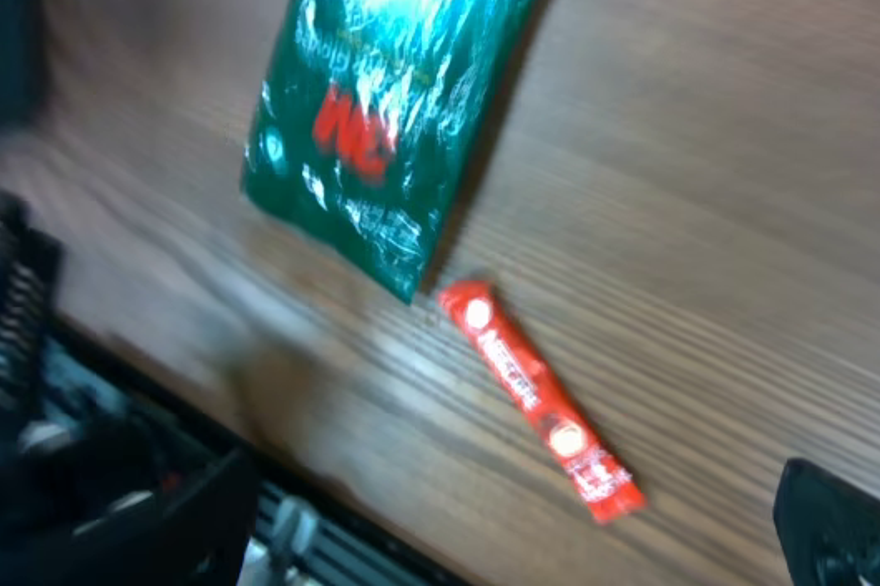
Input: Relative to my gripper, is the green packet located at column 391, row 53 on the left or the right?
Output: left
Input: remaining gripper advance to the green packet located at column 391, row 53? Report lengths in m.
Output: 0.232 metres
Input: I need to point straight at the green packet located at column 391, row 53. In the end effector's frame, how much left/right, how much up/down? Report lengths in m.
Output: left: 0.067 metres, up: 0.065 metres
